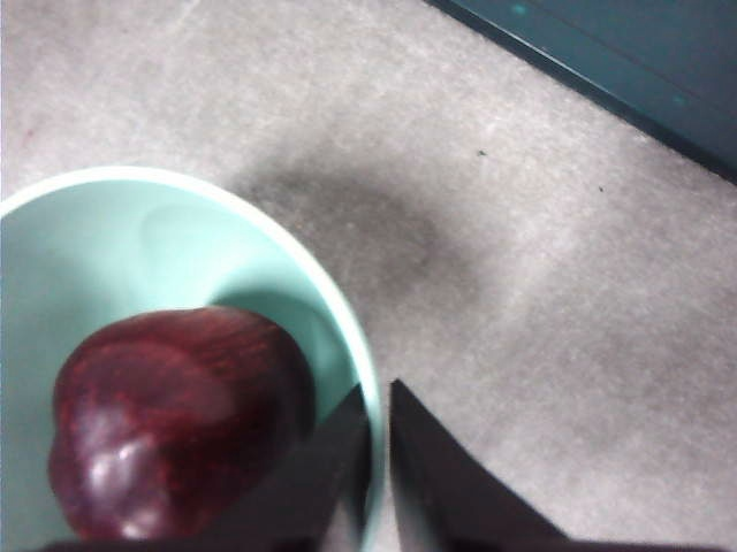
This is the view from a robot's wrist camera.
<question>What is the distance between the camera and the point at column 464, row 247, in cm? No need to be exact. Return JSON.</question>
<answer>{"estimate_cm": 15}</answer>
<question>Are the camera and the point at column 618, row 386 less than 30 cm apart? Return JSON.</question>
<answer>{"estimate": true}</answer>
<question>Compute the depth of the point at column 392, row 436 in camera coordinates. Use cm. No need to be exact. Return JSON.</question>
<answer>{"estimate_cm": 11}</answer>
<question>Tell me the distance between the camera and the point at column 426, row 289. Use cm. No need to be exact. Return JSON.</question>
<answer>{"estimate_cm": 15}</answer>
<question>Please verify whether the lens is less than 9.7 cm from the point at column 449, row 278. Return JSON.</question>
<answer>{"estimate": false}</answer>
